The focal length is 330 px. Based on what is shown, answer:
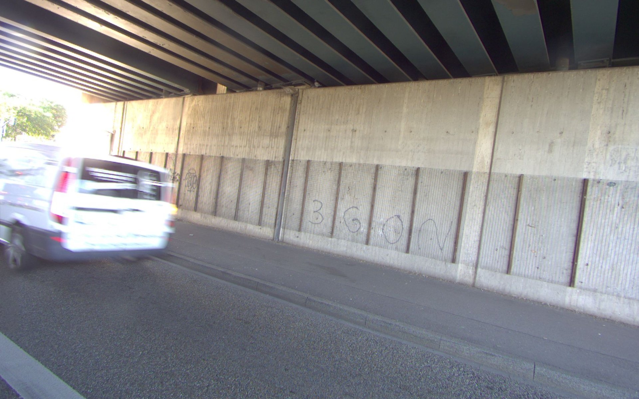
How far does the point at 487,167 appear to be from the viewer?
7172mm

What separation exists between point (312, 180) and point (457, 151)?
3896 millimetres

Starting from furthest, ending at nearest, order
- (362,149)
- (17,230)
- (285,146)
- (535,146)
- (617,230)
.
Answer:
1. (285,146)
2. (362,149)
3. (535,146)
4. (617,230)
5. (17,230)

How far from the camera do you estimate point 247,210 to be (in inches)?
420

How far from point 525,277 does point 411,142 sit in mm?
3755

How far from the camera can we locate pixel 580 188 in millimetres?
6277

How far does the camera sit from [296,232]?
9.61 metres

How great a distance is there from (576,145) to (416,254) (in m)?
3.76

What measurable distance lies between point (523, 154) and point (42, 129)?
7269 cm

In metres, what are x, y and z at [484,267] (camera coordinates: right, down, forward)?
(3.52, 1.22, 7.05)

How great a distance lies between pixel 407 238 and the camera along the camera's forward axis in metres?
7.91

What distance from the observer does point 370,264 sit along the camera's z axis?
8.24 metres

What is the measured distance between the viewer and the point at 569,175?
20.9ft

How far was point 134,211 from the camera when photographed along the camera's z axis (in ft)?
16.2

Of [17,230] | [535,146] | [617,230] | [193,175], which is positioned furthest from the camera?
[193,175]

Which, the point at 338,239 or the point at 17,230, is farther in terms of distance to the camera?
the point at 338,239

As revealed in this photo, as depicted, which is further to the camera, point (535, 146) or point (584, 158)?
point (535, 146)

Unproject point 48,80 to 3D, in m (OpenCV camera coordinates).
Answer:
(-12.75, -5.75, 15.37)

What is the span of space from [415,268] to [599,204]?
12.1 ft

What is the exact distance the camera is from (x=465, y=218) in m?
7.28

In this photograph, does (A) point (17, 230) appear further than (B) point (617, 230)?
No

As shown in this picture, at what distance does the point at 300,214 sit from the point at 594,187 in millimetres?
6710

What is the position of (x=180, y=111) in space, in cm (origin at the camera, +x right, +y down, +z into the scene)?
(-546, -362, 1276)
